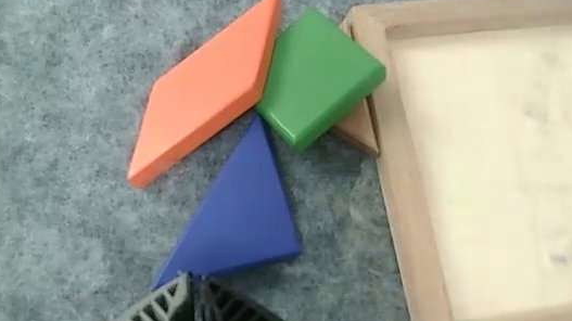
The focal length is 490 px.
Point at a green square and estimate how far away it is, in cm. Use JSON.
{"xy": [319, 75], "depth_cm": 14.7}
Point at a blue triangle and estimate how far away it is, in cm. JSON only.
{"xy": [241, 209], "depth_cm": 14.7}
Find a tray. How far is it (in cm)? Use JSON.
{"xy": [410, 222], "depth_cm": 15.3}
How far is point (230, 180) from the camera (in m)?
0.149
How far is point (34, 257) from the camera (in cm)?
15.0
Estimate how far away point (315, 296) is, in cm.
15.4
